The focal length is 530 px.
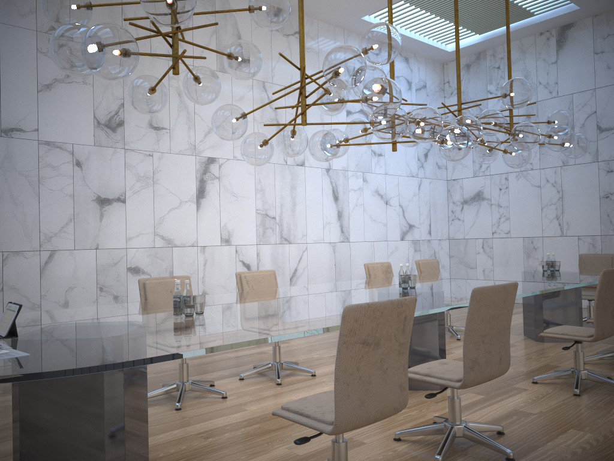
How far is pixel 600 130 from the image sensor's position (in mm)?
9010

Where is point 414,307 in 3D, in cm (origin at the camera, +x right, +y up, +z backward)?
(52, -37, -257)

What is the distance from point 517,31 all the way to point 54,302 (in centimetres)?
882

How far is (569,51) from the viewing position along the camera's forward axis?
30.8 feet

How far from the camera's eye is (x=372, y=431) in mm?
3531

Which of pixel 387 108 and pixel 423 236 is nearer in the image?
pixel 387 108

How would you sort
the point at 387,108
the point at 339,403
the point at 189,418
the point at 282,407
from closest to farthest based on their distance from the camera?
the point at 339,403, the point at 282,407, the point at 387,108, the point at 189,418

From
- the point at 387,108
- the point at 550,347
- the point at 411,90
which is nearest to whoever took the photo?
the point at 387,108

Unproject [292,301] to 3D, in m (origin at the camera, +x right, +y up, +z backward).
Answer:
(-0.10, -0.52, -3.93)

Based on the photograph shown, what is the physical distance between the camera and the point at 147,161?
6.88 m

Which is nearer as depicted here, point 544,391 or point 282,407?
point 282,407

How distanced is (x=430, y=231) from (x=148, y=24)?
21.7 ft

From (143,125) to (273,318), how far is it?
15.3 feet

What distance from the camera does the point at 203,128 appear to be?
24.4 feet

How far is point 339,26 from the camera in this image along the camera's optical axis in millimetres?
9225

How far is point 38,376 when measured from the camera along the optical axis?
6.08 ft

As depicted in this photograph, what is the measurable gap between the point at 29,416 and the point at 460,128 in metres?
3.41

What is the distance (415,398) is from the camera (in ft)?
13.9

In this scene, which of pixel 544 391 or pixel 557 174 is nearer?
pixel 544 391

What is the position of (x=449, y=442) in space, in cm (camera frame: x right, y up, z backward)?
(83, -123, -311)

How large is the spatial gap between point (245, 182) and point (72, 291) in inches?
112

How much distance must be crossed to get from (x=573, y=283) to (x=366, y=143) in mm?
2227

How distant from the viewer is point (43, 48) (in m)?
6.10
